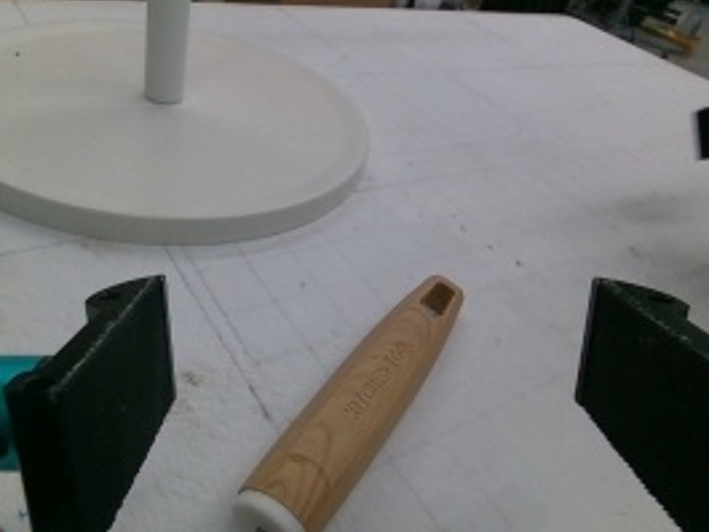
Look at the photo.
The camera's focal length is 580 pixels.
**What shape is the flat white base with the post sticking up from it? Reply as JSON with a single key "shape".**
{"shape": "round"}

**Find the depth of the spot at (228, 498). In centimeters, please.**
I'd say 15 cm.

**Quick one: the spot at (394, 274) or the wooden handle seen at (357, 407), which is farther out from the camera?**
The spot at (394, 274) is more distant.

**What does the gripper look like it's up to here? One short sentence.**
The open gripper seems to be lining up to grasp the handled utensil lying on the table.

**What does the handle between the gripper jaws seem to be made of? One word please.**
Wood

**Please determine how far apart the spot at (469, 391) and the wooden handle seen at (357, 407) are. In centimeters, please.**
Somewhere around 6 cm.

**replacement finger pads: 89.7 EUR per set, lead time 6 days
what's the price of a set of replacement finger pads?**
89.7 EUR per set

